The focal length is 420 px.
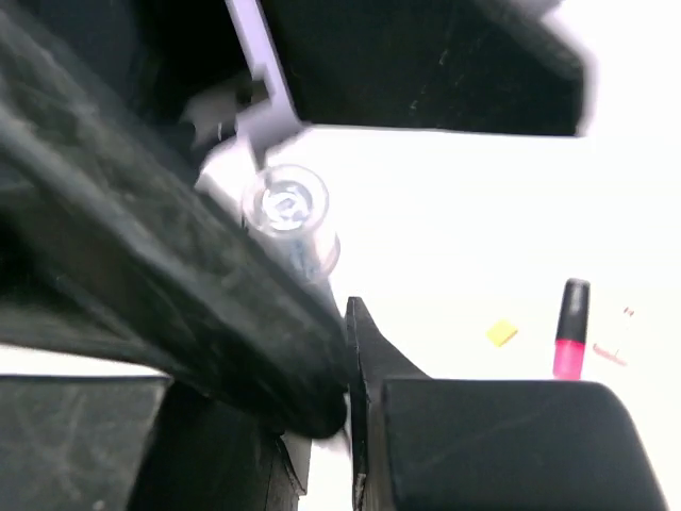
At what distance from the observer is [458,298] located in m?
0.48

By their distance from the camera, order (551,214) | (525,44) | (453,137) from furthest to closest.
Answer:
(453,137)
(551,214)
(525,44)

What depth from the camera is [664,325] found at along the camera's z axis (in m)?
0.40

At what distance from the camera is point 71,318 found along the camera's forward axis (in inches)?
2.51

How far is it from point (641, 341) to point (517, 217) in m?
0.18

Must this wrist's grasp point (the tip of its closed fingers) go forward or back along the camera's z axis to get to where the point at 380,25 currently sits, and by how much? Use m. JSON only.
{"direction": "back", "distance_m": 0.064}

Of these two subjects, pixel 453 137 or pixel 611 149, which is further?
pixel 453 137

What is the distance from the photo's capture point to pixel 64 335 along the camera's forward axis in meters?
0.06

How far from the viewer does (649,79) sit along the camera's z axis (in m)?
0.53

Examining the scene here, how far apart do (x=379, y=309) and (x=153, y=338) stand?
456mm

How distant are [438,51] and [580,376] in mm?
411

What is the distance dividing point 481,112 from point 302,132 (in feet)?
2.06

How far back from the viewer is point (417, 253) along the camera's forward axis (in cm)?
51.8

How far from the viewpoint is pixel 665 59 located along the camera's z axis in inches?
21.09

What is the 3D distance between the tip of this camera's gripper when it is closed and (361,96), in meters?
0.07

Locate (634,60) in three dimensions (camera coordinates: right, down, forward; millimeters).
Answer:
(378, -255, 548)

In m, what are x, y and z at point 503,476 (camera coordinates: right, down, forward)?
(0.011, 0.016, 0.029)

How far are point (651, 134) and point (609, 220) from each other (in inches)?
5.16

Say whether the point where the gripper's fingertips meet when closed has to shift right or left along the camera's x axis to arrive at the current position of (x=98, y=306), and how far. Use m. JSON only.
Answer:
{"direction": "left", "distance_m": 0.032}

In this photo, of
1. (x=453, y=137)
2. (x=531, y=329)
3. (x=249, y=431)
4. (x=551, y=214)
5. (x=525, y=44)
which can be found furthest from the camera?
(x=453, y=137)

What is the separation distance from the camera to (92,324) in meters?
0.06

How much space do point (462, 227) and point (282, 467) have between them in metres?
0.48

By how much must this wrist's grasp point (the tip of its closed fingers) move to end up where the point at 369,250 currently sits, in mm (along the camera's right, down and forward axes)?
(31, -21, 392)

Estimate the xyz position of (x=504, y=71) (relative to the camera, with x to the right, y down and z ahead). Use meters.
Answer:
(0.028, -0.033, 0.076)

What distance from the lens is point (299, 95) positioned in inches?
4.61

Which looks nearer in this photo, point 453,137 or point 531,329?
point 531,329

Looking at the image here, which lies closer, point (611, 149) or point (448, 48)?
point (448, 48)
